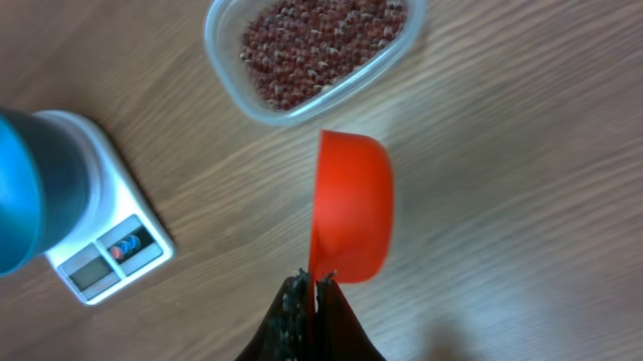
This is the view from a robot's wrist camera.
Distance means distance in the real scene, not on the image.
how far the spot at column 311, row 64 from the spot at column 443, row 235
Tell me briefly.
About 19.6 cm, straight-line.
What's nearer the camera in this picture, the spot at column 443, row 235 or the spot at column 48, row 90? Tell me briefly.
Going with the spot at column 443, row 235.
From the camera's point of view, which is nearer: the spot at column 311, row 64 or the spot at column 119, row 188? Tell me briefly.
Closer: the spot at column 311, row 64
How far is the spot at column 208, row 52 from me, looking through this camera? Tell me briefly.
It's roughly 25.6 cm from the lens.
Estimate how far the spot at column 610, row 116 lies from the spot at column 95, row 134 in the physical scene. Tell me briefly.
That's roughly 49.4 cm.
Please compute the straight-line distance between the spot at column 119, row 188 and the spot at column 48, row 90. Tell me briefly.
roughly 16.1 cm
